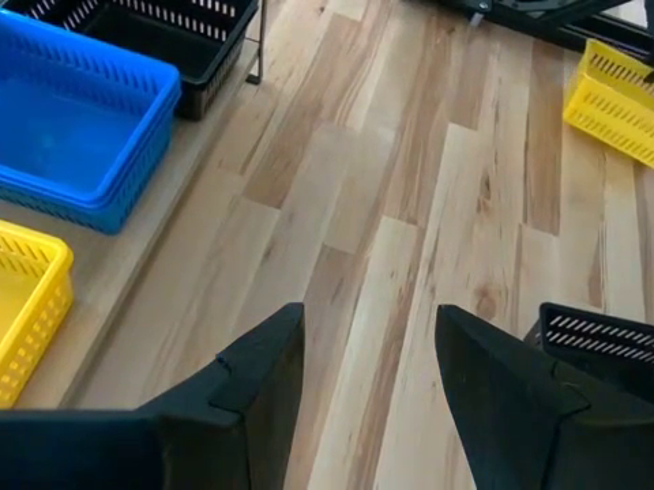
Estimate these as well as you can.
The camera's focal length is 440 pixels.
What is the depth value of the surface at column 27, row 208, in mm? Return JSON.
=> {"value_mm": 313}
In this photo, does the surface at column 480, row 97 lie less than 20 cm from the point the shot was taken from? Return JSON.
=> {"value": false}
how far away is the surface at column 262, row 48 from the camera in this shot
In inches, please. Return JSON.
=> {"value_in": 17.8}
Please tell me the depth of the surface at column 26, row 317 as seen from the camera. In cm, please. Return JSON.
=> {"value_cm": 22.3}
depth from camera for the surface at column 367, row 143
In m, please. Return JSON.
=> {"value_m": 0.453}
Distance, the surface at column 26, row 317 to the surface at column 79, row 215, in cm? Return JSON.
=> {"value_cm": 8.2}
